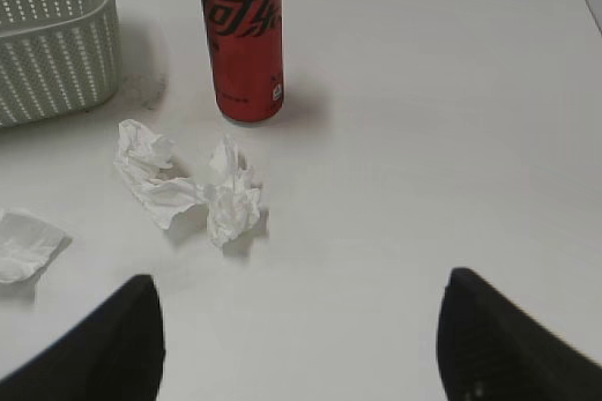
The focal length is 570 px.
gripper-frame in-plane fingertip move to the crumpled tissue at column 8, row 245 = Left: 7.7 inches and down: 4.5 inches.
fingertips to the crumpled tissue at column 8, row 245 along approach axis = 9.6 inches.
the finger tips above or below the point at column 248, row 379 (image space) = Above.
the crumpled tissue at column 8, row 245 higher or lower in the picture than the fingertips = Higher.
